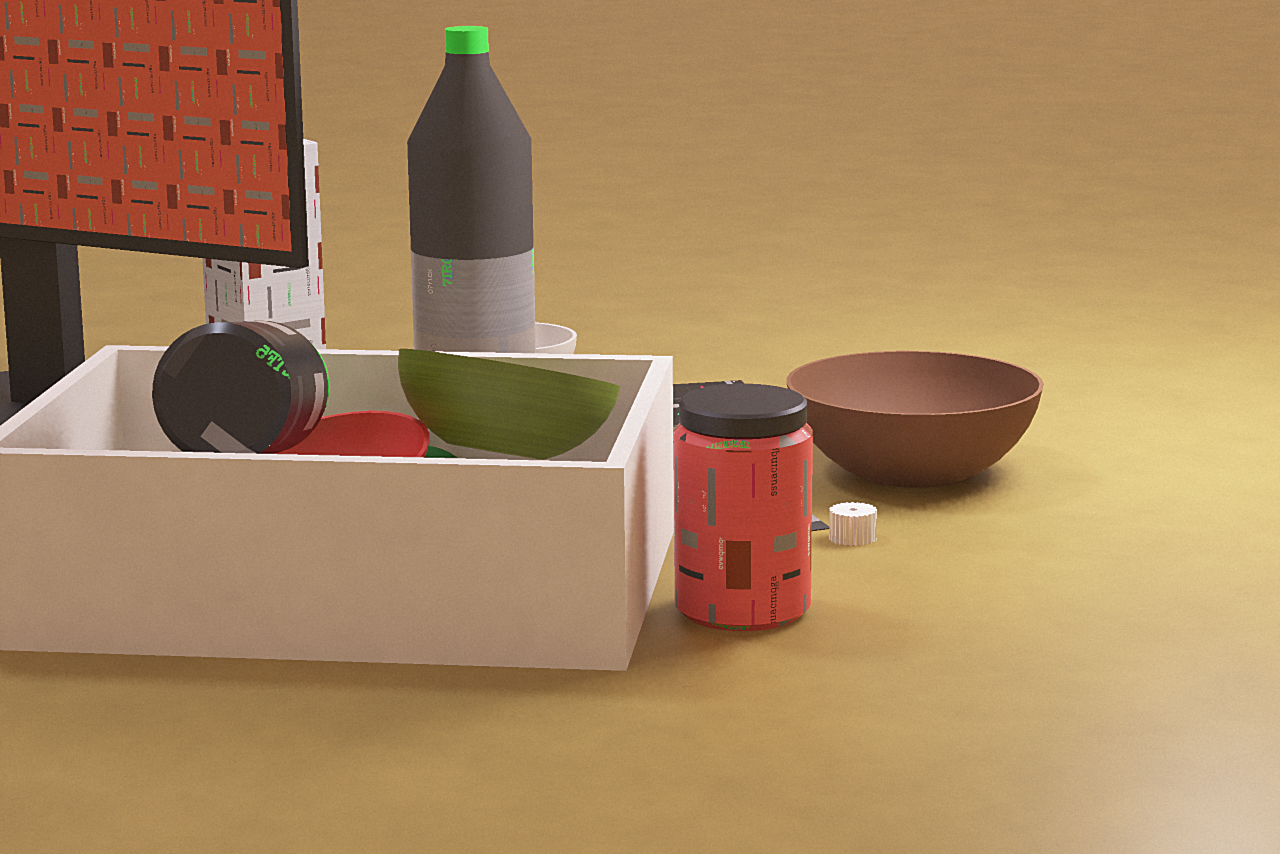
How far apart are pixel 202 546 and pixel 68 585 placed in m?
0.09

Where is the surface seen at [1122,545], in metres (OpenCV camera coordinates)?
(0.313, 0.077, 1.708)

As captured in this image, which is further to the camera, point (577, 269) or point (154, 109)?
point (577, 269)

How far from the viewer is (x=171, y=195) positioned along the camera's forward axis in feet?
6.29

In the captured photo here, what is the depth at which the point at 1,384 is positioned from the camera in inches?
82.65

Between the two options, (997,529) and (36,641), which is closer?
(36,641)

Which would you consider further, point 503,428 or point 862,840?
point 503,428

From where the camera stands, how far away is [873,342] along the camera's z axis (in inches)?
88.64

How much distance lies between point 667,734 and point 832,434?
0.45 m

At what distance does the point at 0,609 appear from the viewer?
60.26 inches

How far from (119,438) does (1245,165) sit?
1.73m

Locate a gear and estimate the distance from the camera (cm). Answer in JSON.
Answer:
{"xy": [853, 524], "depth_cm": 170.9}

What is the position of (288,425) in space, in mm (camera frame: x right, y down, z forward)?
(-207, -1, 1548)

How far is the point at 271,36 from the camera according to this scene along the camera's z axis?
6.047 ft

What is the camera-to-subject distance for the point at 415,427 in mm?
1643

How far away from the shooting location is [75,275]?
201.4 cm

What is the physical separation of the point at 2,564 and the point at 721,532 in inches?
16.43

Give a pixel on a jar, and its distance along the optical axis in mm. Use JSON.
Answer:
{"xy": [240, 388], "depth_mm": 1532}

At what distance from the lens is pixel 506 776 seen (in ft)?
4.43
